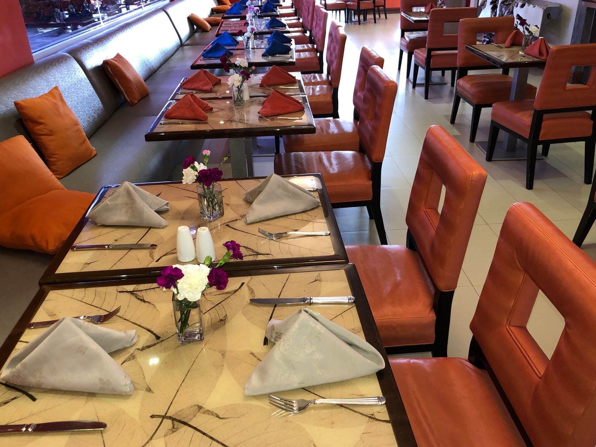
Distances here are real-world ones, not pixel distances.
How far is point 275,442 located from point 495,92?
3659mm

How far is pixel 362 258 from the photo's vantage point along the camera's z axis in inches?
66.3

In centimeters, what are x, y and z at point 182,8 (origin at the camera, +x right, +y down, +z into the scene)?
(-150, -279, 632)

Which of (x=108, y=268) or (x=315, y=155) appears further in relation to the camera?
(x=315, y=155)

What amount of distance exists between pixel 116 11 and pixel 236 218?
4.76 meters

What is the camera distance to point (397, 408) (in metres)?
0.87

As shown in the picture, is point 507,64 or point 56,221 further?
point 507,64

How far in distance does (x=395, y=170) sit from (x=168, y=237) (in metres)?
2.40

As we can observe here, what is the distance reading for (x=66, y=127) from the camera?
8.20 ft

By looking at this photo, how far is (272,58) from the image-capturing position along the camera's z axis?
3576 millimetres

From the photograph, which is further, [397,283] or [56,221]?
[56,221]

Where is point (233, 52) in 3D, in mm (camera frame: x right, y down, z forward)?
(-510, -1352, 3854)

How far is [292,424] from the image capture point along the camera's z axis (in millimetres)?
842

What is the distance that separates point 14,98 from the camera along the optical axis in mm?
2377

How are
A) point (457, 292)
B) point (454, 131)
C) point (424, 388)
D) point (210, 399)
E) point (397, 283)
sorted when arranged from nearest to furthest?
point (210, 399)
point (424, 388)
point (397, 283)
point (457, 292)
point (454, 131)

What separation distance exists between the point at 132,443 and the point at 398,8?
11.9 meters

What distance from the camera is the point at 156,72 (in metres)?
4.58

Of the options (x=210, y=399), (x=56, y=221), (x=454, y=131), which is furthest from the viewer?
(x=454, y=131)

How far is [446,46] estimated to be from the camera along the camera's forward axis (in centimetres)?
479

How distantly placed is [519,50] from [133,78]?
2.89m

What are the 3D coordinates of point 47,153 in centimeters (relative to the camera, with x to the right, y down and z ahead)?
(-124, -35, 242)

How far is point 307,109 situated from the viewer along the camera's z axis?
2460 millimetres

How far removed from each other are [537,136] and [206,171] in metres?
2.49
